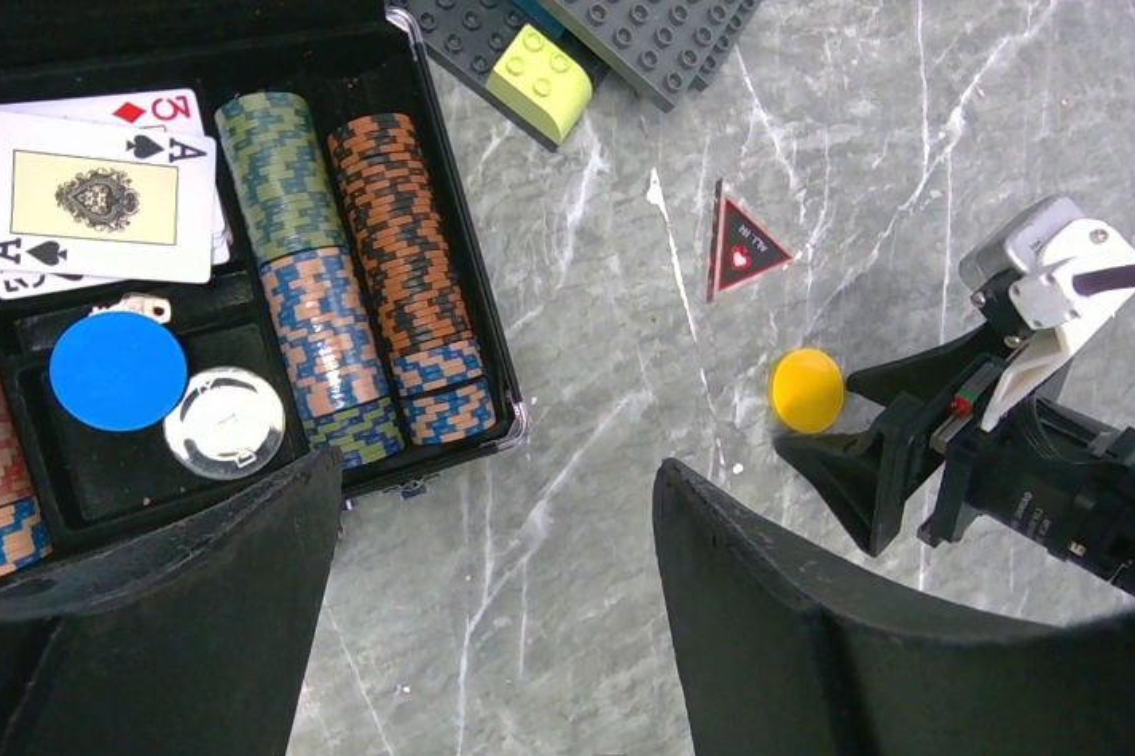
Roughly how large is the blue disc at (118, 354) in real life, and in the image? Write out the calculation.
True size ~ 4.9 cm
Opposite edges: (118, 311), (118, 431)
Size in the image = 431 - 311 = 120 px
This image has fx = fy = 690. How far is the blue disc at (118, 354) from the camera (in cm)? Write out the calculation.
Depth = focal length * true size / size in the image = 690 * 4.9 / 120 = 28.2 cm
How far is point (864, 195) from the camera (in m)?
0.43
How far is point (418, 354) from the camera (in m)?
0.30
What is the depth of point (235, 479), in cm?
30.4
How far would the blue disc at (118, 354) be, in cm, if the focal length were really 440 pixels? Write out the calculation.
Depth = focal length * true size / size in the image = 440 * 4.9 / 120 = 18.0 cm
